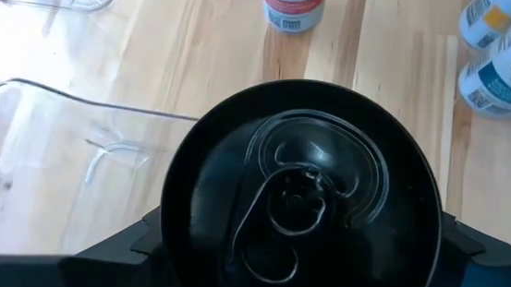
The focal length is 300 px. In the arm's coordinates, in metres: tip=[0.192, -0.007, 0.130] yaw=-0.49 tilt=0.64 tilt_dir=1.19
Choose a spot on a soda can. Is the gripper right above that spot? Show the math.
Soda can: pixel (298, 193)
Spot straight below the gripper: (293, 196)
Gap right in the picture ≈ 0.001 m
Gap up in the picture ≈ -0.004 m
Picture right, in the arm's axes = (cos(yaw), sin(yaw)) = (cos(-0.49), sin(-0.49)) = (0.882, -0.471)
Picture up, in the arm's axes = (-sin(yaw), cos(yaw)) = (0.471, 0.882)
Move = gap right * picture right + gap up * picture up = 0.001 * (0.882, -0.471) + (-0.004) * (0.471, 0.882) = (-0.001, -0.004) m
New position = tip + move = (0.192, -0.007) + (-0.001, -0.004) = (0.191, -0.011) m
Length of the move = sqrt((-0.001)^2 + (-0.004)^2) = 0.004 m
Lined up (within 0.02 m)? 0.004 < 0.02, so yes
